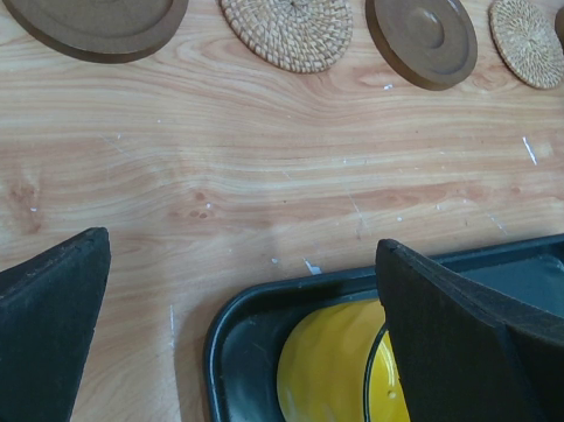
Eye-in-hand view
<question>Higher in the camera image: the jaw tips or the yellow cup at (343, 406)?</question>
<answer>the jaw tips</answer>
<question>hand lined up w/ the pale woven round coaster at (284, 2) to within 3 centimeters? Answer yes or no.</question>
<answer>no</answer>
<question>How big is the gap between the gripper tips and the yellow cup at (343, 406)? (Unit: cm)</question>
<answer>9.2</answer>
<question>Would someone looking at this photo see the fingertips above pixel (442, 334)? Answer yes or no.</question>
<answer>yes</answer>
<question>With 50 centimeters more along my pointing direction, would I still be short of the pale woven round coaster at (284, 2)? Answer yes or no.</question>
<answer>no</answer>
